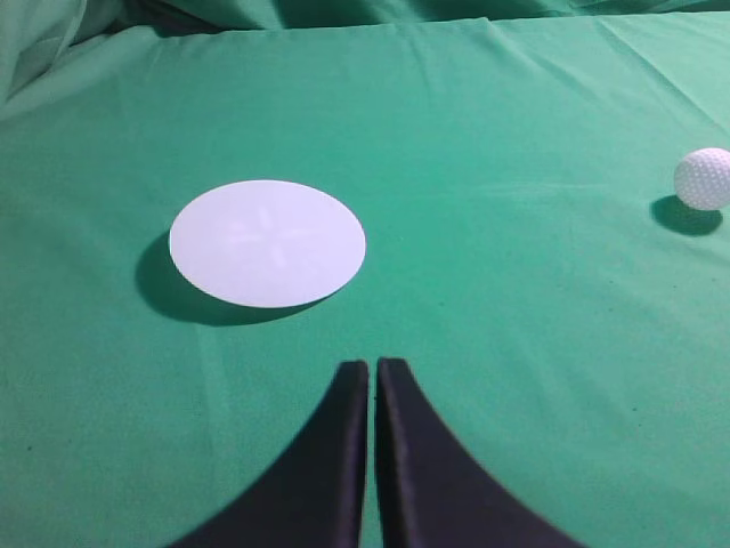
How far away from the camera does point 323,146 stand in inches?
17.51

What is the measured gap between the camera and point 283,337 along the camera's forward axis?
0.953ft

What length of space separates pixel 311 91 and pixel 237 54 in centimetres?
12.6

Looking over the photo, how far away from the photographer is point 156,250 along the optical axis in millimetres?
345

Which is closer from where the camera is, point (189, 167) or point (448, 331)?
point (448, 331)

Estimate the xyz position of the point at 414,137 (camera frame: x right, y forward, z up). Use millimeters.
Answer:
(40, 454, 95)

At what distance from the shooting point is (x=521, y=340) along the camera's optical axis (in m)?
0.287

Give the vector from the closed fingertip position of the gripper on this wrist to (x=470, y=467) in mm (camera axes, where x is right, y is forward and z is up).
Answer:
(12, -42, 2)

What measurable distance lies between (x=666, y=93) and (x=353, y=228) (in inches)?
13.41

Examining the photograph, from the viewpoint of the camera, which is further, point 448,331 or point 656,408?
point 448,331

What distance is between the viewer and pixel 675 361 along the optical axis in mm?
276

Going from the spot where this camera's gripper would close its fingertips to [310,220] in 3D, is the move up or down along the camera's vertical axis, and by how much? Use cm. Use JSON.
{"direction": "up", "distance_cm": 5.4}

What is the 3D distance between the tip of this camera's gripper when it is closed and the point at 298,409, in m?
0.145

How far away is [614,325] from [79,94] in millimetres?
487

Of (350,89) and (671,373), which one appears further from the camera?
(350,89)

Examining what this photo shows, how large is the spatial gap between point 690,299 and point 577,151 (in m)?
0.163

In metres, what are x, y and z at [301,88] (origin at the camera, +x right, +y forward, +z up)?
(-0.059, 0.528, 0.156)

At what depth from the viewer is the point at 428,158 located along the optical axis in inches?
16.89

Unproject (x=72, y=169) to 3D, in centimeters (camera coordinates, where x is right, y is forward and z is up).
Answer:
(-21.5, 41.7, 6.3)

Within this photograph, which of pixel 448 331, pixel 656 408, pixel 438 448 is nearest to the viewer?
pixel 438 448

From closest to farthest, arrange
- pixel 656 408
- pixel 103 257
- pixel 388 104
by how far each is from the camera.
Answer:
pixel 656 408, pixel 103 257, pixel 388 104

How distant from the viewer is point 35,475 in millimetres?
232

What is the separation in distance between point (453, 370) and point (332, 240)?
11.6cm

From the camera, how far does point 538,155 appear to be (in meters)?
0.428

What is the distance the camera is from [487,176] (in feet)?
1.334

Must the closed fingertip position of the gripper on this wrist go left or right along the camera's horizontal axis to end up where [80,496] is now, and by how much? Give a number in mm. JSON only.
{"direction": "left", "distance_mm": 116}

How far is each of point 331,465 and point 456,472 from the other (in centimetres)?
1.7
